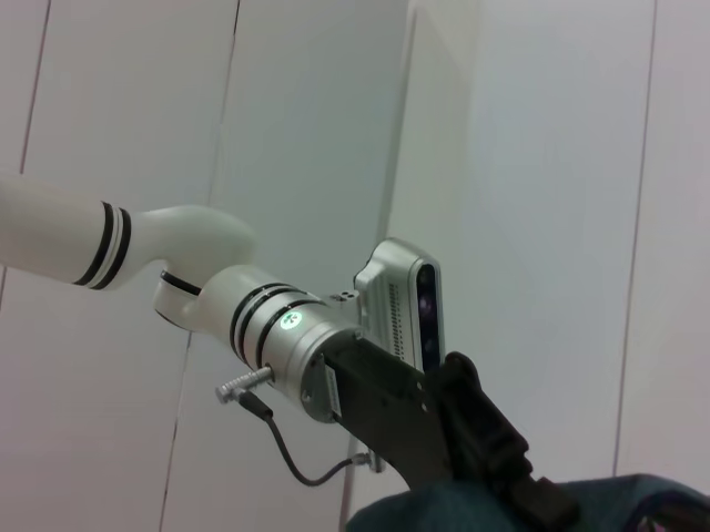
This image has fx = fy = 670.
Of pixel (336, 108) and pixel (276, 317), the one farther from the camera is pixel (336, 108).
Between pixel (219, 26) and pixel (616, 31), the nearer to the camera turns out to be pixel (616, 31).
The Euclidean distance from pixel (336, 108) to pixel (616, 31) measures 72.2 centimetres.
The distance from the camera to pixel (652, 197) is 65.6 centimetres.
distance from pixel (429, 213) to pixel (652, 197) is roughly 52.1 centimetres
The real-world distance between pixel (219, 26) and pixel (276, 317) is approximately 104.7 centimetres.
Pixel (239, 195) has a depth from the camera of 131.1 centimetres.
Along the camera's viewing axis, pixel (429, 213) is 114.9 centimetres out.
